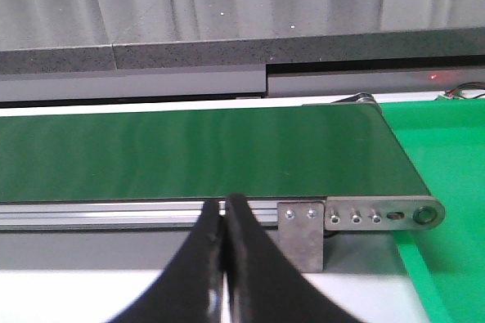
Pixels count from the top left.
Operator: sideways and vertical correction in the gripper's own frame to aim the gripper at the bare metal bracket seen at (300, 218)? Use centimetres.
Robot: Shift 5.5 centimetres to the right and 10.3 centimetres down.
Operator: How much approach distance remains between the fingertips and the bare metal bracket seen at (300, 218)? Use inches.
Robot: 6.1 inches along the approach axis.
